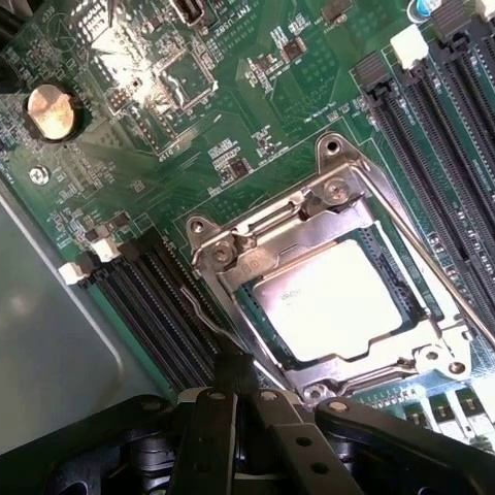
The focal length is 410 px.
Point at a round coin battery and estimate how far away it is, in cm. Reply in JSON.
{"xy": [53, 110], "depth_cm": 15.0}
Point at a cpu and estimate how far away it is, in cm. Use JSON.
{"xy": [338, 299], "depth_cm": 14.3}
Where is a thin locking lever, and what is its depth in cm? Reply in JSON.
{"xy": [208, 322], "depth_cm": 16.9}
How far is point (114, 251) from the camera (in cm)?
15.1
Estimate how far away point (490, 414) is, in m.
0.152
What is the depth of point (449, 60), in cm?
10.7
